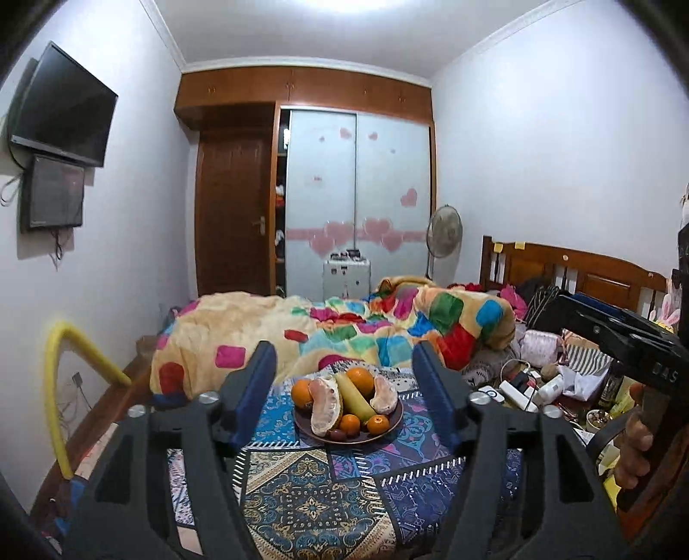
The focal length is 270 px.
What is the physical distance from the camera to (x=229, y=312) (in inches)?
34.88

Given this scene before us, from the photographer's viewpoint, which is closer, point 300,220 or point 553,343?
point 553,343

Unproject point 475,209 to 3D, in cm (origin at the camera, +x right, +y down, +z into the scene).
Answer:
(102.2, -53.8, 185.7)

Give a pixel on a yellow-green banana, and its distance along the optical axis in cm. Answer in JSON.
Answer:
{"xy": [355, 399], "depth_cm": 41.2}

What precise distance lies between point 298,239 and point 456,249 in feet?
4.48

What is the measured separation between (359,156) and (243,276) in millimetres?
1720

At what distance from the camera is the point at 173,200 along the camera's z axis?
2.08 m

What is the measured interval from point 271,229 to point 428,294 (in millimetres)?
1545

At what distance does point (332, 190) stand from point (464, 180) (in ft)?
3.77

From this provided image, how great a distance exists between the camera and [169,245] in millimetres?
2052

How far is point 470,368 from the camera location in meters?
0.79

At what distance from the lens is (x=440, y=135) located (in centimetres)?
219.8

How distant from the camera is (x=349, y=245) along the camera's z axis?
7.643ft

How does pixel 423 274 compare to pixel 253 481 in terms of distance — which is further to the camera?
pixel 423 274

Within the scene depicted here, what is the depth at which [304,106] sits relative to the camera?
78.00 inches

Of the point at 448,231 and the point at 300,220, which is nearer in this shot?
the point at 448,231

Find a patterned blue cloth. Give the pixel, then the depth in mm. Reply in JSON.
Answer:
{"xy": [310, 496], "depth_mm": 252}

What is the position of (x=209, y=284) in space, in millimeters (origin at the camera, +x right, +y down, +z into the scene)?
(-1508, 72, 2677)

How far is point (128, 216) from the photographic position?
1.30 m

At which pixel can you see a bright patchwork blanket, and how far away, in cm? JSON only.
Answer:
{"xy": [344, 328], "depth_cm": 96.6}
